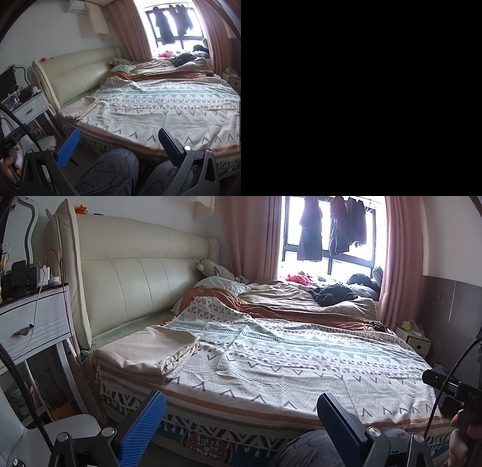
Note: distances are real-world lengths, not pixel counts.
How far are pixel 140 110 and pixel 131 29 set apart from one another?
179.1cm

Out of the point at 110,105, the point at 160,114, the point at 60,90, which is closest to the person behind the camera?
the point at 160,114

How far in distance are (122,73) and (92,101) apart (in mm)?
735

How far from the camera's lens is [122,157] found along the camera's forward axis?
0.298 metres

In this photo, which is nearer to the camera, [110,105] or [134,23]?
[110,105]

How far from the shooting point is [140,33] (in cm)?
145.2

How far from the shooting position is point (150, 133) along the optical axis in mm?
386

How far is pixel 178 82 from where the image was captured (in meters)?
0.880

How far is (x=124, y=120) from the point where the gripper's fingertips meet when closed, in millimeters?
392

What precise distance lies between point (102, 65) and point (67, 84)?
76.9cm

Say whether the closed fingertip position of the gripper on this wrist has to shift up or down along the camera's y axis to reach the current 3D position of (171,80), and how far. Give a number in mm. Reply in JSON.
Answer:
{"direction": "up", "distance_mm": 290}

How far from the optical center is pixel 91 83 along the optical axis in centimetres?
134.8

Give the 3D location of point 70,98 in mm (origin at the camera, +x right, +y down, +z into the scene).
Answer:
(-616, -51, 1072)

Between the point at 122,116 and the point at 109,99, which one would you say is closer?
the point at 122,116

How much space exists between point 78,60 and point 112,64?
0.720m

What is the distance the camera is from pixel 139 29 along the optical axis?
1.411 m

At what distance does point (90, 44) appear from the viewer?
1.456 metres

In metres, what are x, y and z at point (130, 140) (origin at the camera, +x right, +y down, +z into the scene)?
(0.045, 0.157, 0.370)

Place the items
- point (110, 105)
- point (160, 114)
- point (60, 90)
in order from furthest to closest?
point (60, 90) > point (110, 105) > point (160, 114)

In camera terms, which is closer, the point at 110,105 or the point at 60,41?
the point at 110,105

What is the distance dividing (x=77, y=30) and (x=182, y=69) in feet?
5.850

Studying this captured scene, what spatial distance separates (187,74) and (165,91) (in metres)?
0.607

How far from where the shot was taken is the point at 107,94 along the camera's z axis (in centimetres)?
102.4

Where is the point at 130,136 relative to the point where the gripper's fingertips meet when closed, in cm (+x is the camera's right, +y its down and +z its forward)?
(4.6, 11.1, 26.1)

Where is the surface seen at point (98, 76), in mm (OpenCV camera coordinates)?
(-333, -421, 1455)

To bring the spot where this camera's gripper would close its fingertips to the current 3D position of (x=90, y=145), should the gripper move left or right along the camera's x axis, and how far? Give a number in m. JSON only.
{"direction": "left", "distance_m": 0.210}

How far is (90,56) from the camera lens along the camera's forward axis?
1.349m
